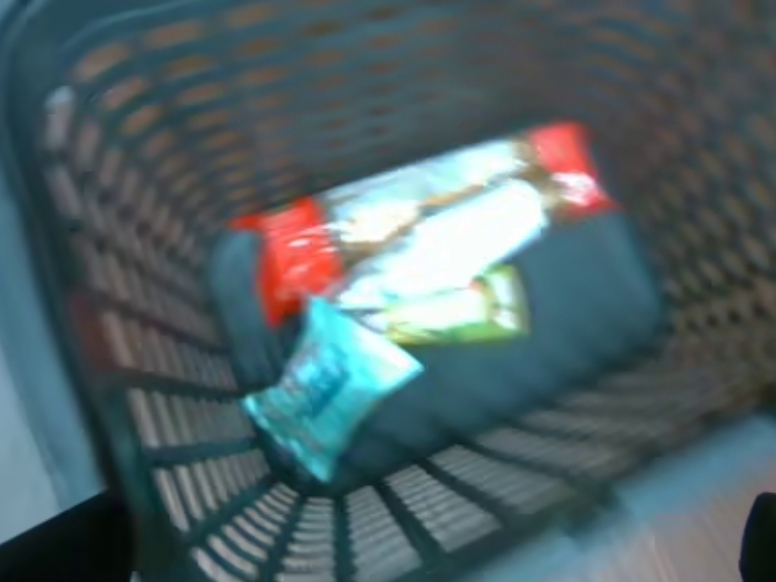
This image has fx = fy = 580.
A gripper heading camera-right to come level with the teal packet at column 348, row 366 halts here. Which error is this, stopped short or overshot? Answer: overshot
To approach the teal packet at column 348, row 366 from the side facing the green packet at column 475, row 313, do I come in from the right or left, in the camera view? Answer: right
